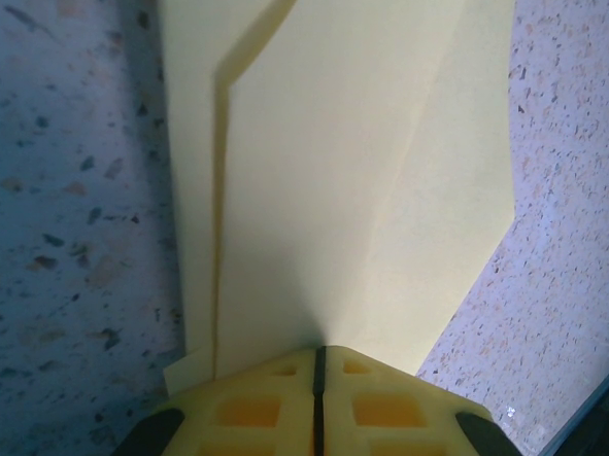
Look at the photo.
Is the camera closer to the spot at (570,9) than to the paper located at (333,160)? No.
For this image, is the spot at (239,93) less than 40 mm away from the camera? No.
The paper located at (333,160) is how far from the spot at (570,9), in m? Straight line: 0.096 m.
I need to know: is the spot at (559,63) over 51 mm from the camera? Yes.
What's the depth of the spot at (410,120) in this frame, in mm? Maybe 91 mm.
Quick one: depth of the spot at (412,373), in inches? Roughly 4.9 in from the viewpoint.
